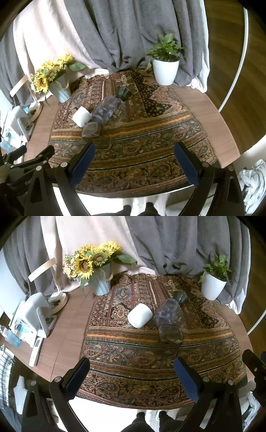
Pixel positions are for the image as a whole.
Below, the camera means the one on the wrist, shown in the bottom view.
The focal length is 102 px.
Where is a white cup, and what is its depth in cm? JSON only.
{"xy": [140, 315], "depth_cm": 32.6}
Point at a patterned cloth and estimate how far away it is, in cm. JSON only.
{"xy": [133, 359], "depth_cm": 29.6}
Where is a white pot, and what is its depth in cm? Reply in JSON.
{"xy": [212, 286], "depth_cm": 36.7}
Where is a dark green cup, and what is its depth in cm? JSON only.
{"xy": [181, 297], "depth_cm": 37.8}
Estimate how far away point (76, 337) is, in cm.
35.8
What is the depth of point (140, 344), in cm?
32.3
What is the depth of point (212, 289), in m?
0.381
